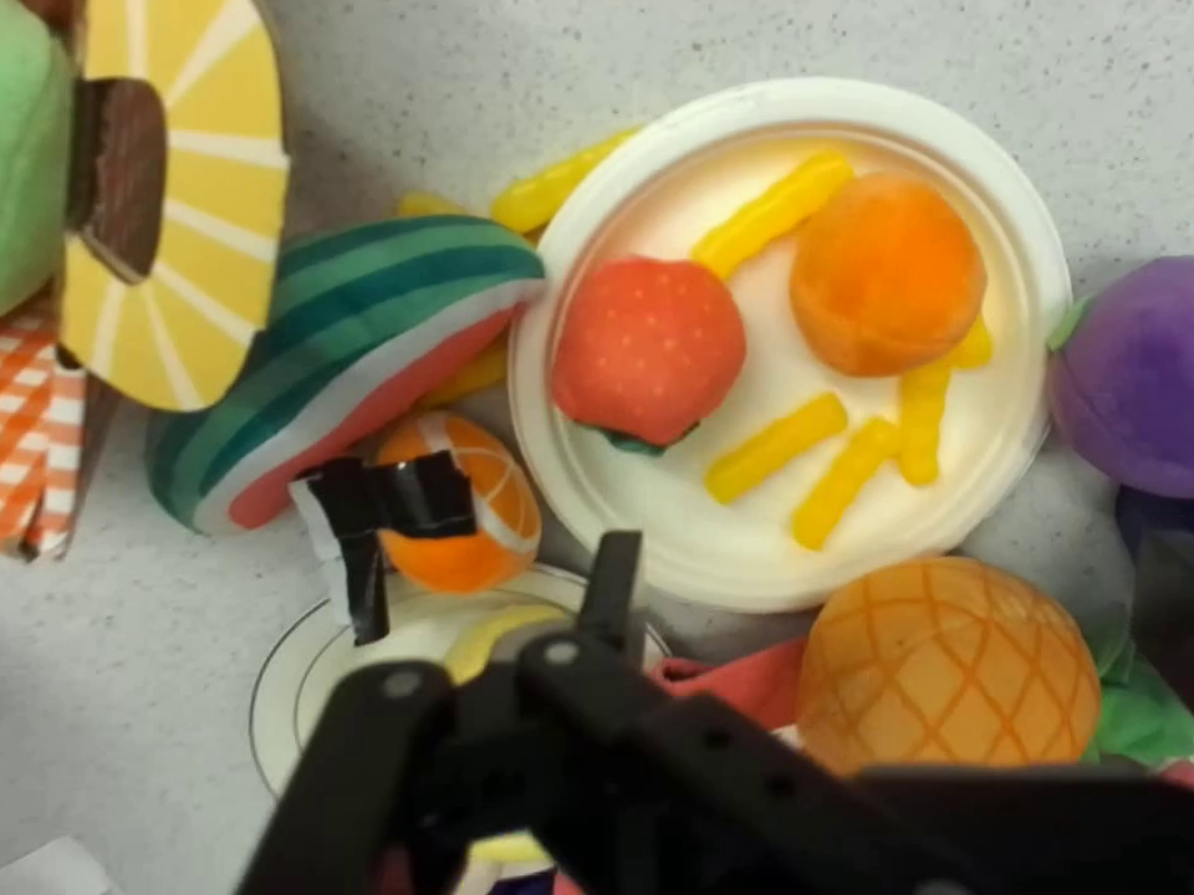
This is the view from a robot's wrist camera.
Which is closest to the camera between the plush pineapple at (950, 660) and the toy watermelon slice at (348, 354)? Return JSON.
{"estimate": "toy watermelon slice"}
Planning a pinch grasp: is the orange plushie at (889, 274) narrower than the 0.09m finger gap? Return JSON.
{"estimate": true}
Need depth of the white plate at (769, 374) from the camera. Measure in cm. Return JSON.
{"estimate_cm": 29.7}
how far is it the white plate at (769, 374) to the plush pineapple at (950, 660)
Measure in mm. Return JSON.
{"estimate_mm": 105}
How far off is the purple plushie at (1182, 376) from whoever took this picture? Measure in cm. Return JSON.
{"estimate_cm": 24.4}
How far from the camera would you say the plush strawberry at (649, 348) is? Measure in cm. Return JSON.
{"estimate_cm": 24.2}
